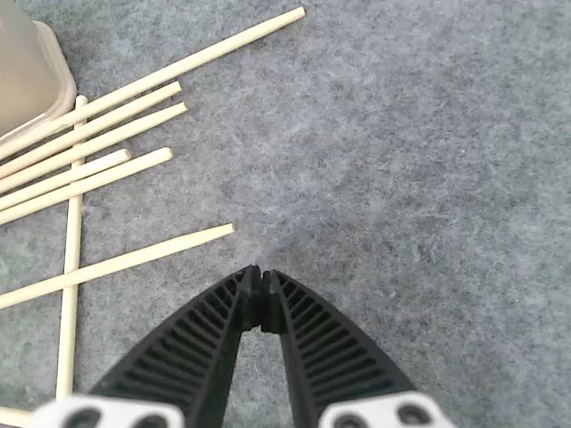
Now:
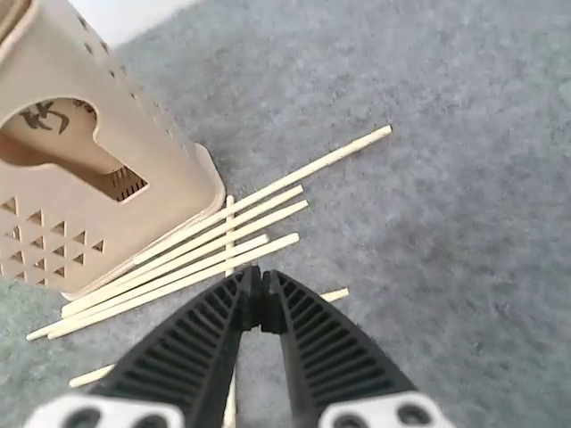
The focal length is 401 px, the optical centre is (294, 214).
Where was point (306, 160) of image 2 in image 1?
[191, 50]
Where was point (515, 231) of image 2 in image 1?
[449, 152]
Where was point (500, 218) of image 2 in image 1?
[432, 135]
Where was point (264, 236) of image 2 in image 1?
[124, 151]
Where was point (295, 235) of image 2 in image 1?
[167, 151]
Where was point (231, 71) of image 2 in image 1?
out of view
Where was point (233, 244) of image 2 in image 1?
[82, 162]
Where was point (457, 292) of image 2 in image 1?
[372, 228]
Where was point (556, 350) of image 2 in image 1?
[487, 303]
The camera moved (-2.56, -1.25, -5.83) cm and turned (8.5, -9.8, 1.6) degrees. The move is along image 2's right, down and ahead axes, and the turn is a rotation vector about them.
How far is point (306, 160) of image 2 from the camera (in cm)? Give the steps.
Match in image 1: (191, 50)
Lens distortion: small
With the camera's turn undone = (191, 50) rotated by (-8.5, 9.8, -1.6) degrees = (261, 121)
Parallax in x = 261 − 306 = -45 px
Pixels from centre = 261 − 294 = -33 px
Depth = (focal length × move right − pixels from centre × move ahead) / parallax = (401 × (-2.56) − (-33) × (-5.83)) / (-45) = (-1026.56 − 192.39) / (-45) = -1218.95 / (-45) = 27.1 cm
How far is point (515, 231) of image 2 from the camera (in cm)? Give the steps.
Match in image 1: (449, 152)
Lens distortion: small
With the camera's turn undone = (449, 152) rotated by (-8.5, 9.8, -1.6) degrees = (530, 204)
Parallax in y = 204 − 231 = -27 px
Pixels from centre = 204 − 214 = -10 px
Depth = (focal length × move down − pixels from centre × move ahead) / parallax = (401 × (-1.25) − (-10) × (-5.83)) / (-27) = (-501.25 − 58.3) / (-27) = -559.55 / (-27) = 20.7 cm
